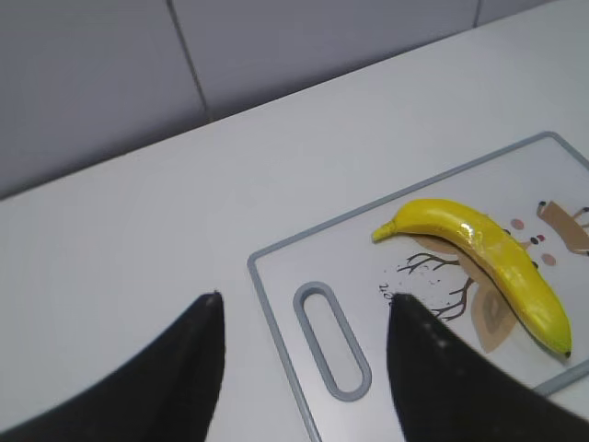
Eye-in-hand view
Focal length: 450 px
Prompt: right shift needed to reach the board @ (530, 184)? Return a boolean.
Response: true

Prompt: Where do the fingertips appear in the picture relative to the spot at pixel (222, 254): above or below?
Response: below

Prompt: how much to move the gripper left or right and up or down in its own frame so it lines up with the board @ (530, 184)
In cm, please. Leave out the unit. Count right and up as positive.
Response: (23.1, -6.6)

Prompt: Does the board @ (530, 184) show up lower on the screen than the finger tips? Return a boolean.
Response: false

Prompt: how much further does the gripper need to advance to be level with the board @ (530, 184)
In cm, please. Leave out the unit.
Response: 33.8

